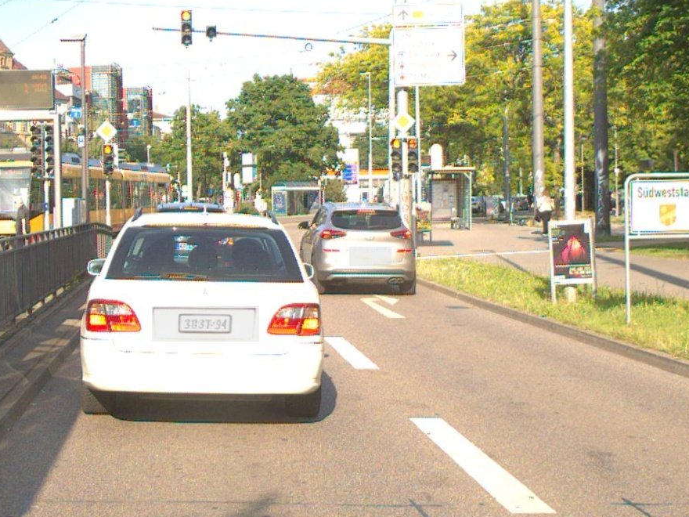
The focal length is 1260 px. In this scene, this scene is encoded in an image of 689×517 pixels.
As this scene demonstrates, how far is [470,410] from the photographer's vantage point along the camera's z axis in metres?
10.0

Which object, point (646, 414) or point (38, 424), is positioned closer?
point (38, 424)

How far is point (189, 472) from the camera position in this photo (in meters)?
7.47

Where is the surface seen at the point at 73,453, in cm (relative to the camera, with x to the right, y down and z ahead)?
(-170, 117, 787)

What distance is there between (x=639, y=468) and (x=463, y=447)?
43.3 inches

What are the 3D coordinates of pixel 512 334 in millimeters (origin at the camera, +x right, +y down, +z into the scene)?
(2113, 905, 16365)

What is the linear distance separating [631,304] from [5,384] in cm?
969

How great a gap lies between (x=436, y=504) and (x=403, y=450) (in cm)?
150

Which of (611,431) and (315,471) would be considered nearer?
(315,471)

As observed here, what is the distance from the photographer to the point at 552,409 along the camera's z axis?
10.2 metres

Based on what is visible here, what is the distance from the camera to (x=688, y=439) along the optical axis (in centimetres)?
904

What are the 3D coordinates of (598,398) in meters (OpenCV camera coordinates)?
(2.09, 1.10, 10.80)

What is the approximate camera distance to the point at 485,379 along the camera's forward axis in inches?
463

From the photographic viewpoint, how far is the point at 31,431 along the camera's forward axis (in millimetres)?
8705

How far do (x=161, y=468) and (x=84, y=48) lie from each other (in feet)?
62.5

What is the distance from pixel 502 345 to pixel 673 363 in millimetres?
2323

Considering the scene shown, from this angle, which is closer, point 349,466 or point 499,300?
point 349,466

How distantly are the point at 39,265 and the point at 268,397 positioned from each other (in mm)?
8293

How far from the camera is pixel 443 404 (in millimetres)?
10383

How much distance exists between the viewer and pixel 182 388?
327 inches

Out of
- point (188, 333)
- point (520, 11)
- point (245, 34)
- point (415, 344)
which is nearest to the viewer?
point (188, 333)

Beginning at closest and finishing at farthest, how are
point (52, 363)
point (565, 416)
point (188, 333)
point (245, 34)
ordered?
point (188, 333) → point (565, 416) → point (52, 363) → point (245, 34)

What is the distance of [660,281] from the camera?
21.9 m
